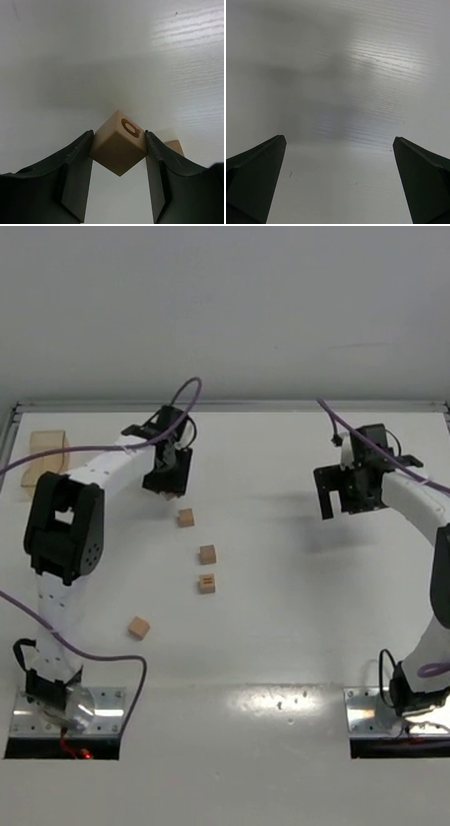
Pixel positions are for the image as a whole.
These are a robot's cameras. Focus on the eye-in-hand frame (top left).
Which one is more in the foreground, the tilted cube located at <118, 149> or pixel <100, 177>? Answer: the tilted cube located at <118, 149>
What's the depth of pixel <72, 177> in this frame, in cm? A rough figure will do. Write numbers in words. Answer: nine centimetres
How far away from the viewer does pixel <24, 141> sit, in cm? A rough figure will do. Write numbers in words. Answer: twenty-one centimetres
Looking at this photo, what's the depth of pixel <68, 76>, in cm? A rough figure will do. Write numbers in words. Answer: seventeen centimetres
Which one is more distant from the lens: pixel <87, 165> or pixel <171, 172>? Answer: pixel <87, 165>
